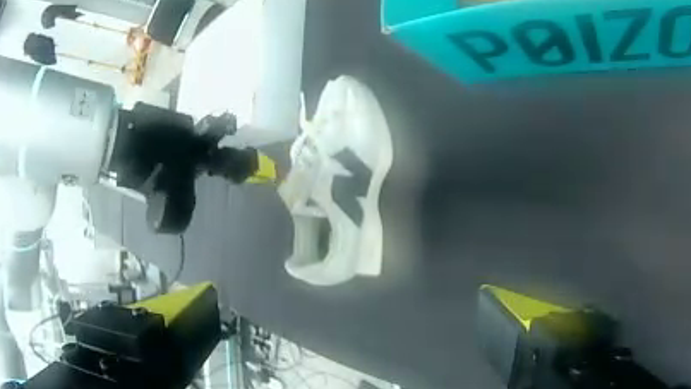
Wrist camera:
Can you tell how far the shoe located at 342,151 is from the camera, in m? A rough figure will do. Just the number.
0.47
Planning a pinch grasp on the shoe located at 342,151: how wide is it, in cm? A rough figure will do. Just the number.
13
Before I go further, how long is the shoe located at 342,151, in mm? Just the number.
282
